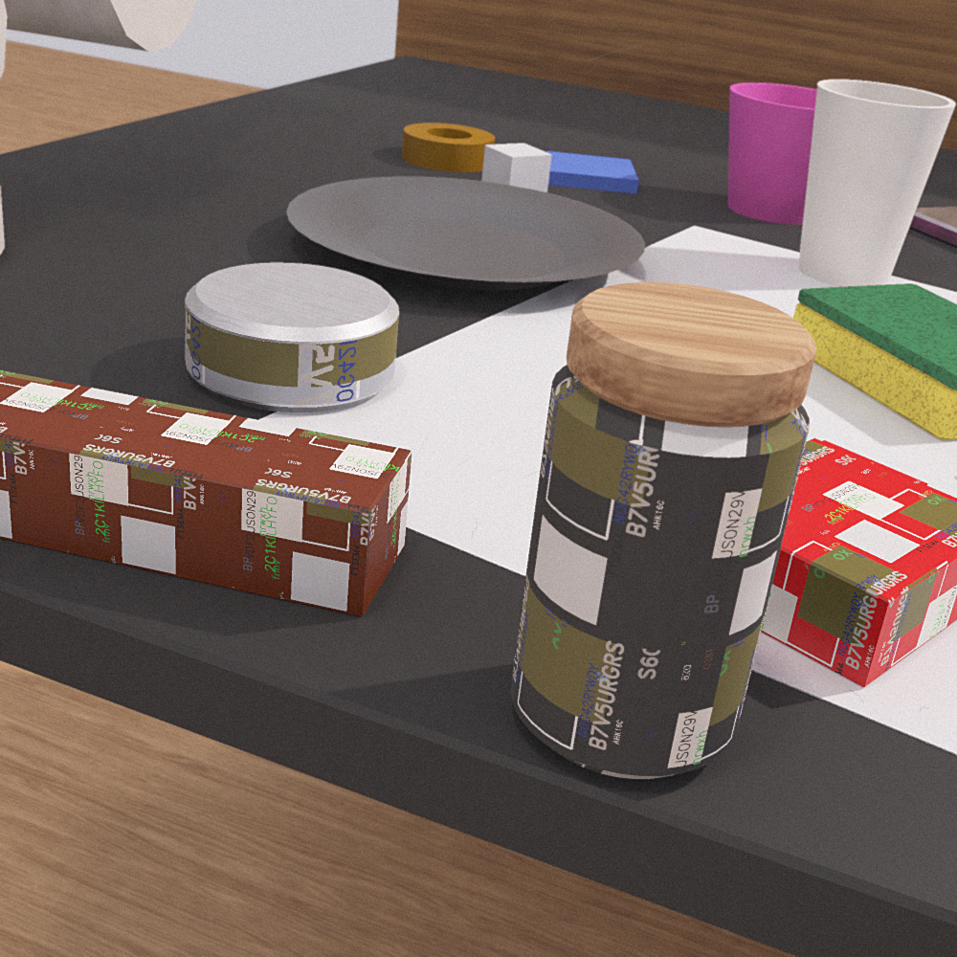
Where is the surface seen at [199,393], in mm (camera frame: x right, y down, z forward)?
(-110, -33, 501)

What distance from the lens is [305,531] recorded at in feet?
1.192

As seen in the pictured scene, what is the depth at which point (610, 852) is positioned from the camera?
32.0cm

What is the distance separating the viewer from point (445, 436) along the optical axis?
487 mm

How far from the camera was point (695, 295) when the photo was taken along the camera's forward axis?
0.306 meters

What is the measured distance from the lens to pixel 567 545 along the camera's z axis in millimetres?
296

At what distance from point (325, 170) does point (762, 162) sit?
0.925 ft

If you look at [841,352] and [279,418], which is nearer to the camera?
[279,418]

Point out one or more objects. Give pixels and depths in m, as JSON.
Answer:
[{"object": "cup", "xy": [769, 150], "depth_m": 0.806}]

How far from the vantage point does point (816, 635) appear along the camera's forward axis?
14.61 inches

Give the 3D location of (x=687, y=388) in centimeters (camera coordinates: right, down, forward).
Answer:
(4.4, -1.9, 26.8)

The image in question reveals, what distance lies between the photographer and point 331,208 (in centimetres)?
70.8

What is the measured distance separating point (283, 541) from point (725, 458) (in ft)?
0.476

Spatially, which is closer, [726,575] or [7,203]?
[726,575]

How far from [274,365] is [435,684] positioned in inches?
7.00

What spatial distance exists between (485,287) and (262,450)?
0.283 m

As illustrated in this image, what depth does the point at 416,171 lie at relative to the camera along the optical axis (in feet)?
2.811

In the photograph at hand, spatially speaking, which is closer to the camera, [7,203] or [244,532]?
[244,532]
